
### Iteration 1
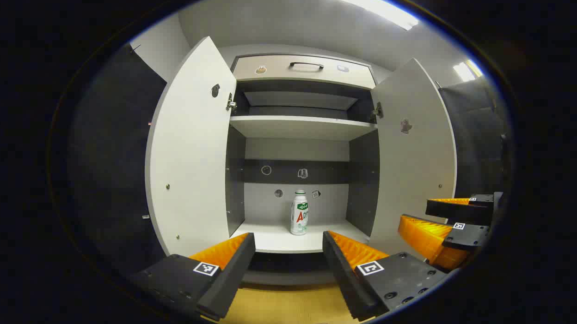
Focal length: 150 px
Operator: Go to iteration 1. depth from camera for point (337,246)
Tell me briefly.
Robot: Estimated at 111 millimeters.
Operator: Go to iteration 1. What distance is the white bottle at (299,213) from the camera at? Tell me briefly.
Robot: The camera is 508 millimeters from the white bottle at (299,213).

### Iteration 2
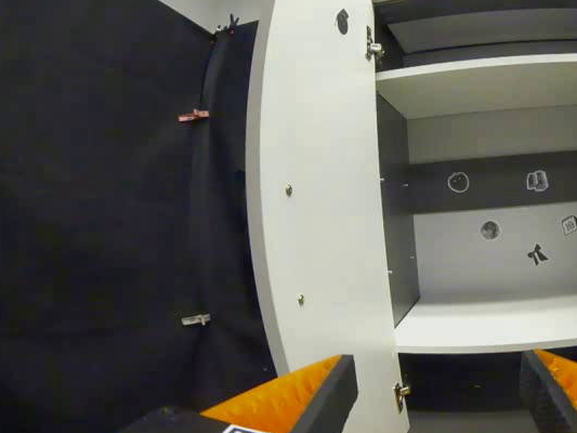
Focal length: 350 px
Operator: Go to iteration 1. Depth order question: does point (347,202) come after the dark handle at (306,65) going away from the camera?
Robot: Yes
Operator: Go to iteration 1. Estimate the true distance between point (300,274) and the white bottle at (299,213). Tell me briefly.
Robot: roughly 325 millimeters
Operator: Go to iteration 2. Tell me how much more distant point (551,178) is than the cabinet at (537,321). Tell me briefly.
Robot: Close to 107 millimeters.
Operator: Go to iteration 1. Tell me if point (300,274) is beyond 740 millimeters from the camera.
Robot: No
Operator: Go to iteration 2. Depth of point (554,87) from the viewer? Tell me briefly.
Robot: It's about 427 millimeters away.
